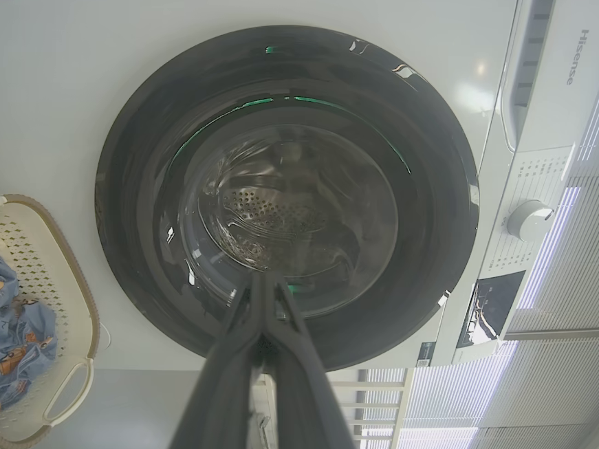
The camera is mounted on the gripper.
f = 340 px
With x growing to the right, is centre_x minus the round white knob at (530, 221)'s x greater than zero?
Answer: no
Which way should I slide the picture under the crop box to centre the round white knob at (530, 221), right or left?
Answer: left
